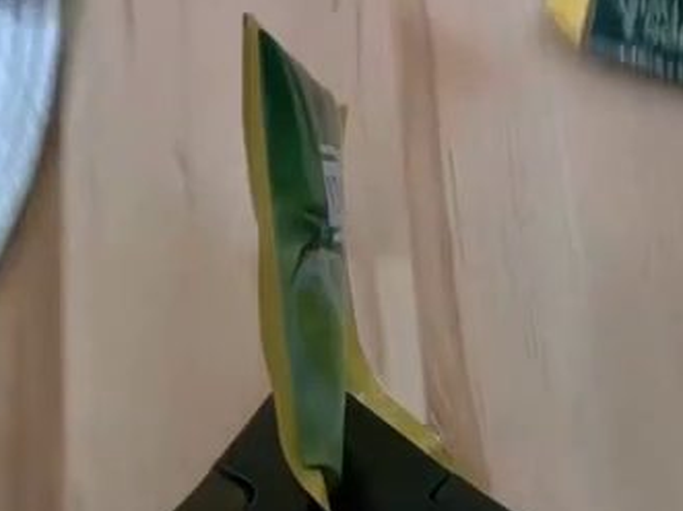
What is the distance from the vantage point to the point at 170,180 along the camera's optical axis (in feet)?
0.549

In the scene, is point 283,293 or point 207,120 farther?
point 207,120

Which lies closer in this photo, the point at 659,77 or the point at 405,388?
the point at 405,388

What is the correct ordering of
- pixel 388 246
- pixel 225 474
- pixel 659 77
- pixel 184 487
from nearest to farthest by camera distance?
pixel 225 474
pixel 184 487
pixel 388 246
pixel 659 77

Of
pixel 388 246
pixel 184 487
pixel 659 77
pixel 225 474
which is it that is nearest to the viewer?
pixel 225 474

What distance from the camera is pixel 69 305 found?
0.157 m

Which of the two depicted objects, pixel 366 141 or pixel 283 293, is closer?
pixel 283 293

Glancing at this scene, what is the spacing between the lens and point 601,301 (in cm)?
17.4

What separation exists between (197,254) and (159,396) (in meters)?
0.036

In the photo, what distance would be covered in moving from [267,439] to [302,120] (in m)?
0.039

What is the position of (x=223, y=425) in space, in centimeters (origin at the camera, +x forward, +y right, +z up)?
(15.5, -2.8, -4.1)

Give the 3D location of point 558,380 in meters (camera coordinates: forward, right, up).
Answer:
(0.168, 0.052, -0.031)

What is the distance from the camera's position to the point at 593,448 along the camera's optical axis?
0.541 ft

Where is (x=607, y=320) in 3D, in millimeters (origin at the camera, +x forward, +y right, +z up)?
(174, 65, -17)

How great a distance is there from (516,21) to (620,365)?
0.309 feet

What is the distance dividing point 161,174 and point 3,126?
1.67 inches

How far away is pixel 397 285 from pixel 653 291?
0.065 m

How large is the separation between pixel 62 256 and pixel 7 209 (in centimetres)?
1.8

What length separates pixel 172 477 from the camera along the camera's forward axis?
5.93 inches

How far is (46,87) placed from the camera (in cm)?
16.8

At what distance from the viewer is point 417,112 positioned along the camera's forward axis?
180 mm

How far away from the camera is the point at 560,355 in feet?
0.557

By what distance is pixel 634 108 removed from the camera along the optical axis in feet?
0.618
